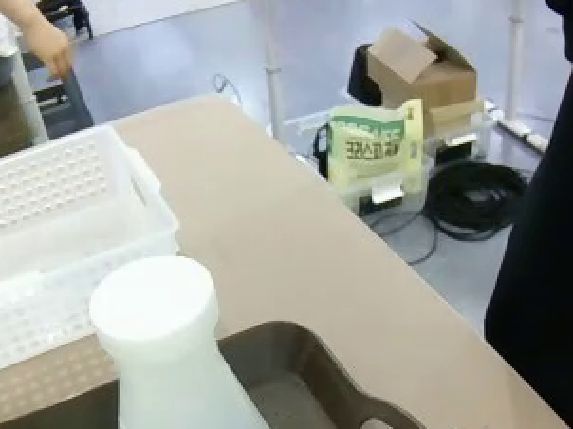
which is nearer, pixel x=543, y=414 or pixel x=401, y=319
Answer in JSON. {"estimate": "pixel x=543, y=414"}
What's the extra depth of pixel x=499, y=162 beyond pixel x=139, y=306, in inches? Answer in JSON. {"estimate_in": 81.8}
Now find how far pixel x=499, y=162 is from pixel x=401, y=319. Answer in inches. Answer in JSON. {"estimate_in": 77.6}
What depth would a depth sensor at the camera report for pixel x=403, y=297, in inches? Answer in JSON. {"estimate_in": 20.2}
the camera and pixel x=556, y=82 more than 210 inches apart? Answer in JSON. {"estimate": false}
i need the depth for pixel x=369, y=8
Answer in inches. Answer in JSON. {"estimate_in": 151.4}
